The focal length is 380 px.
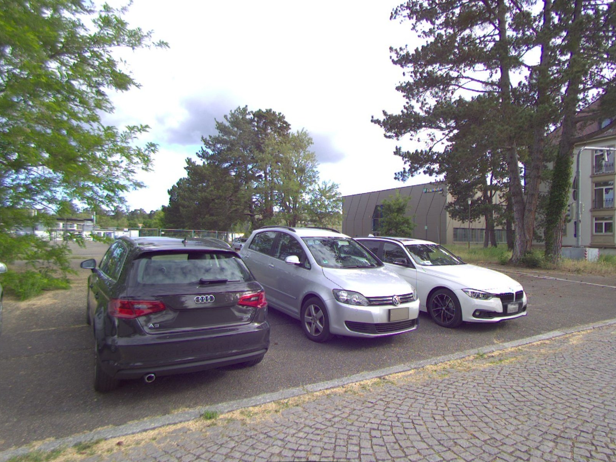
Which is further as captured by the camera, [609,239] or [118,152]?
[609,239]

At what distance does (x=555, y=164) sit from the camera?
1846 cm

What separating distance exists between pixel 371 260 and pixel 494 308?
84.7 inches

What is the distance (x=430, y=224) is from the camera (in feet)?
195

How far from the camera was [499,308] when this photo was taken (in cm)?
629

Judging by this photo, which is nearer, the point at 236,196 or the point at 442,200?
the point at 236,196

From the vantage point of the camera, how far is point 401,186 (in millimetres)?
65026

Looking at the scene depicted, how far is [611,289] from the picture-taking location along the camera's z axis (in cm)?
1099

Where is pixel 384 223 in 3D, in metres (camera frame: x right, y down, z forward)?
(9.73, -0.87, 48.00)

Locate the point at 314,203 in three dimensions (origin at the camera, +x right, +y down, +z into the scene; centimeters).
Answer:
(74, -305, 4340)

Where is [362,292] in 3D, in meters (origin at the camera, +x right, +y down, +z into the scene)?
(0.73, 0.80, 5.14)

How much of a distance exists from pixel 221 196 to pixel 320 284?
4290 cm

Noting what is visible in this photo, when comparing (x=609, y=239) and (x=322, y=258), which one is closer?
(x=322, y=258)

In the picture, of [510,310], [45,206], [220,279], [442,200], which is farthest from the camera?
[442,200]

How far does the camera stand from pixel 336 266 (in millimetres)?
5782

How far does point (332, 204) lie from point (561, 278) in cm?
3499

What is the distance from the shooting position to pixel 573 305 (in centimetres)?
847

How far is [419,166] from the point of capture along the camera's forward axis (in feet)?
65.8

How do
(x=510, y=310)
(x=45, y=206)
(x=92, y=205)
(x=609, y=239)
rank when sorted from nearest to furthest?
1. (x=510, y=310)
2. (x=92, y=205)
3. (x=45, y=206)
4. (x=609, y=239)

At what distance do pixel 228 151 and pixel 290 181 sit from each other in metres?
11.8

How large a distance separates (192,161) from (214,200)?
583 centimetres

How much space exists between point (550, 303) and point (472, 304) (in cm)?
376

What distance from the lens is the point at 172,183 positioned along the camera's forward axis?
73623 millimetres
